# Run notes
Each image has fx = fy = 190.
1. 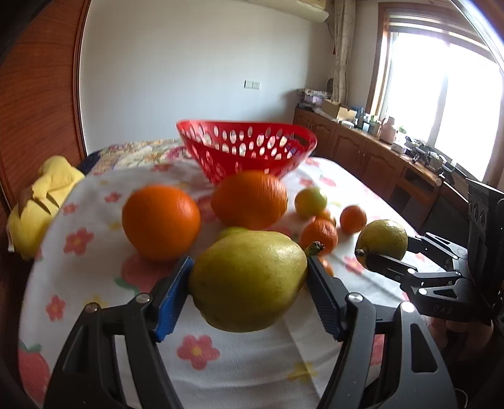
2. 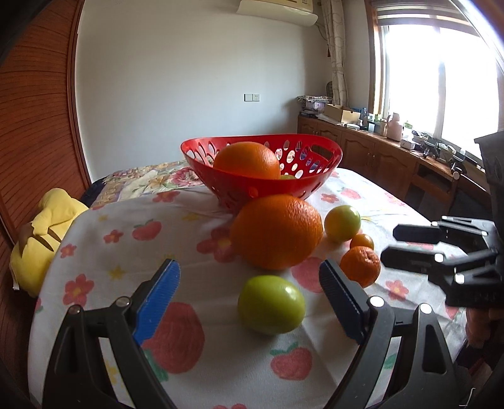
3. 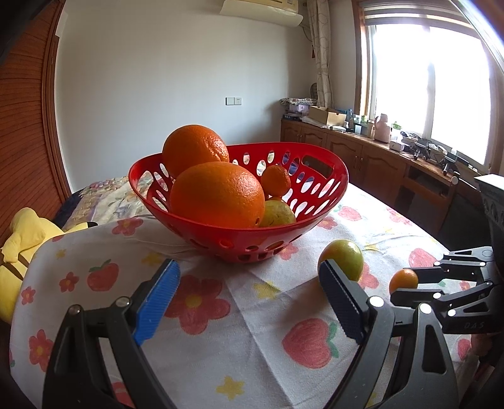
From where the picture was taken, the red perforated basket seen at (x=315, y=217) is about 0.4 ft away.
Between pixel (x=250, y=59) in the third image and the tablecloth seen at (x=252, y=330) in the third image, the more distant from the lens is pixel (x=250, y=59) in the third image.
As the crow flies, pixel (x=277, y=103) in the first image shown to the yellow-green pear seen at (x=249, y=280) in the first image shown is 7.7 ft.
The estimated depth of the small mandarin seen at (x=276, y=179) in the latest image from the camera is 0.8 ft.
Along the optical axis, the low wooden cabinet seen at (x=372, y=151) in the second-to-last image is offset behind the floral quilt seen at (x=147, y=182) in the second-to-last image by 0.8 ft.
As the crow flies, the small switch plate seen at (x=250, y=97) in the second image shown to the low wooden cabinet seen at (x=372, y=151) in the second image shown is 4.4 ft.
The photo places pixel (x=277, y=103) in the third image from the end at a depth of 6.6 ft.
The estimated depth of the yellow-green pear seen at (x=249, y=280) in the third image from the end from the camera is 0.3 ft.
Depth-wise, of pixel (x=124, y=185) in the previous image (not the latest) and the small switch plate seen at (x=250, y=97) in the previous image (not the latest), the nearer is pixel (x=124, y=185) in the previous image (not the latest).
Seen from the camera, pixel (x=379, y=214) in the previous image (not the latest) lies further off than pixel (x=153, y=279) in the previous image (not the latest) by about 0.7 ft.
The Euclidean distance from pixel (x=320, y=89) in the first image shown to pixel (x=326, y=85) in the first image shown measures 0.4 ft.
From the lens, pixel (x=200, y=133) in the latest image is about 0.7 ft away.
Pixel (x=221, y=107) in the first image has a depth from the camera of 6.2 ft.
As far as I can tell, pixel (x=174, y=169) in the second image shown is 3.8 ft from the camera.
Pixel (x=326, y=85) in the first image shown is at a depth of 6.5 ft.
